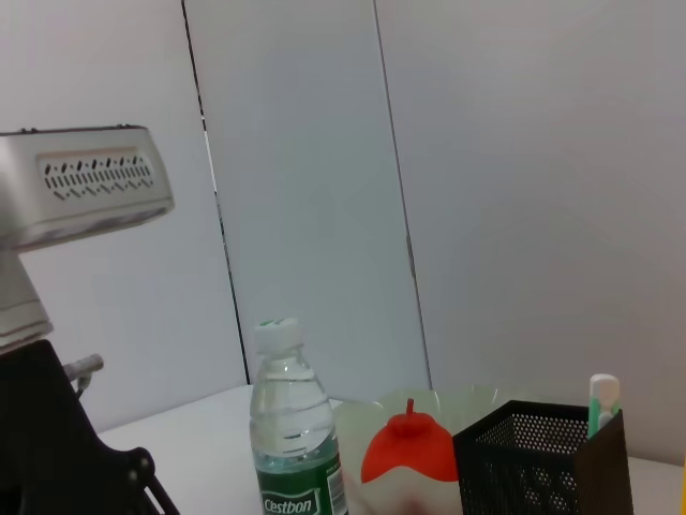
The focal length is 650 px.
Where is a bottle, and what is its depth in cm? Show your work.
Position in the image: (294, 442)
Edge pixels: (249, 426), (332, 414)
Apparent span = √((332 − 249)² + (426 − 414)²) = 84 px
Real span ≈ 5.8 cm
Depth = focal length × real span / apparent span = 650 × 5.8 / 84 = 44.9 cm
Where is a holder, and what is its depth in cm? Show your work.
Position in the image: (527, 458)
Edge pixels: (457, 458), (626, 458)
Apparent span = 626 − 457 = 169 px
Real span ≈ 9.5 cm
Depth = focal length × real span / apparent span = 650 × 9.5 / 169 = 36.5 cm
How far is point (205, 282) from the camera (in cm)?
100.0
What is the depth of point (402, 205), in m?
0.712
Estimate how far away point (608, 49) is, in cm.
51.2
